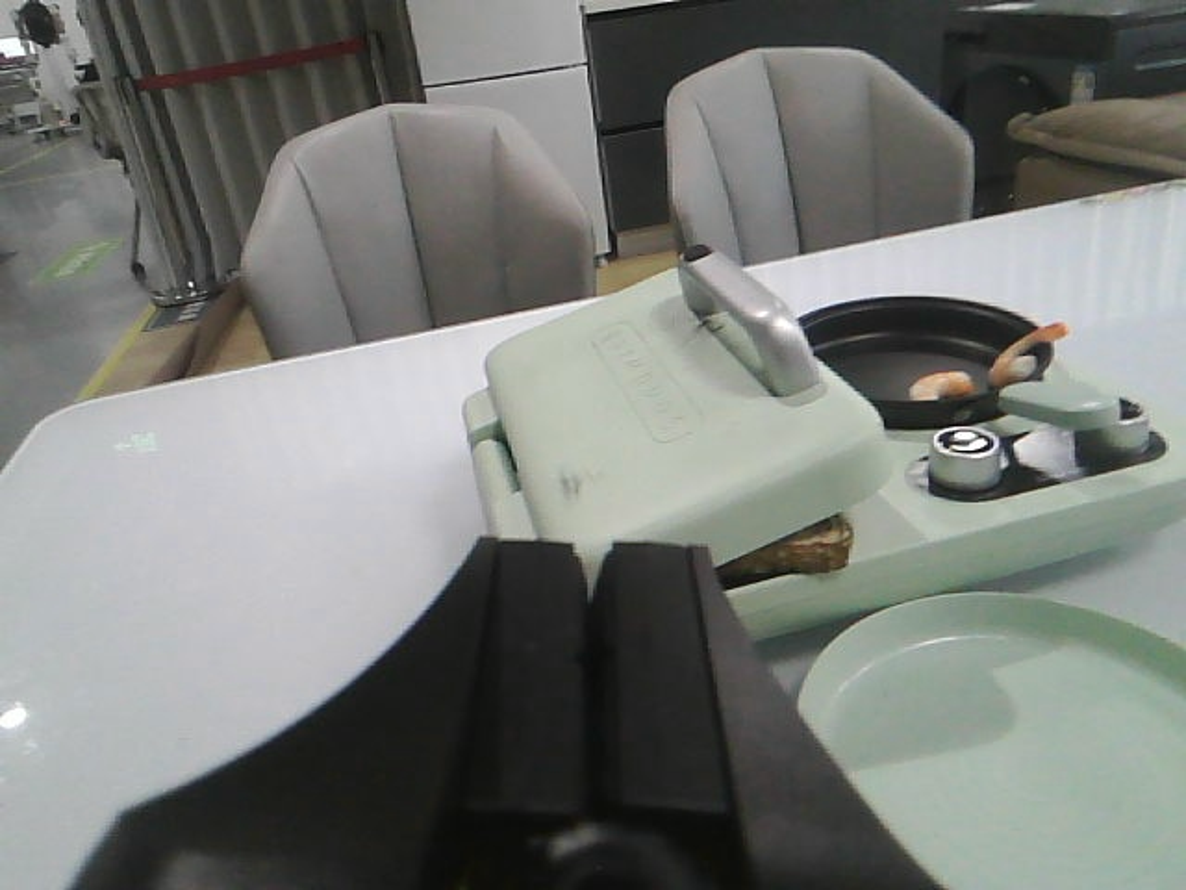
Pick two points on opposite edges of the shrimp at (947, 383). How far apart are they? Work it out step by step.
Actual size: about 3.6 cm
Edge pixels: (910, 388), (972, 381)
Size in pixels = sqrt((972 - 910)^2 + (388 - 381)^2) = 62 px
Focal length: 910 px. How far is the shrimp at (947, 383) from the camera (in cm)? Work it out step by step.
Depth = focal length * actual size / size in pixels = 910 * 3.6 / 62 = 52.8 cm
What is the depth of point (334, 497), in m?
0.654
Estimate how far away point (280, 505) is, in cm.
65.6
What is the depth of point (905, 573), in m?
0.427
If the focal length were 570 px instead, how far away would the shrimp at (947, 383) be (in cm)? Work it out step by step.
Depth = focal length * actual size / size in pixels = 570 * 3.6 / 62 = 33.1 cm
